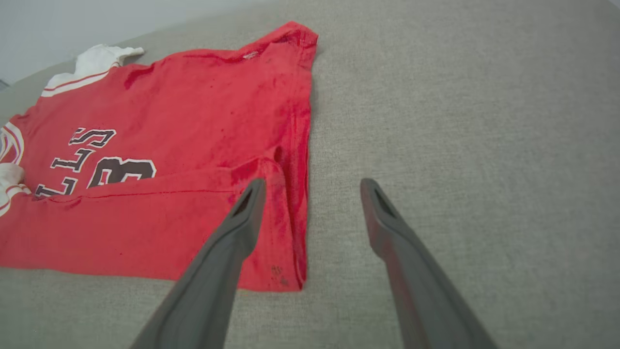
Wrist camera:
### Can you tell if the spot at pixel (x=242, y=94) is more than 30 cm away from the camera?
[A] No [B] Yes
A

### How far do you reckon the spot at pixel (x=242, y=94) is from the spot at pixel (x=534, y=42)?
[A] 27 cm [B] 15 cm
A

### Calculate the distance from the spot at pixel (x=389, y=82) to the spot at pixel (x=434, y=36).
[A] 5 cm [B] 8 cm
B

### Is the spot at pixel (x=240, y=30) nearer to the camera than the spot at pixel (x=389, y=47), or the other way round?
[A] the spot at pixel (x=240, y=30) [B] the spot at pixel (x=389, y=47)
B

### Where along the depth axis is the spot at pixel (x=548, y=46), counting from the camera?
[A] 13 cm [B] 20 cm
B

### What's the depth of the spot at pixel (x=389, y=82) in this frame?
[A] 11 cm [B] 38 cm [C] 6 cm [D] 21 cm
D

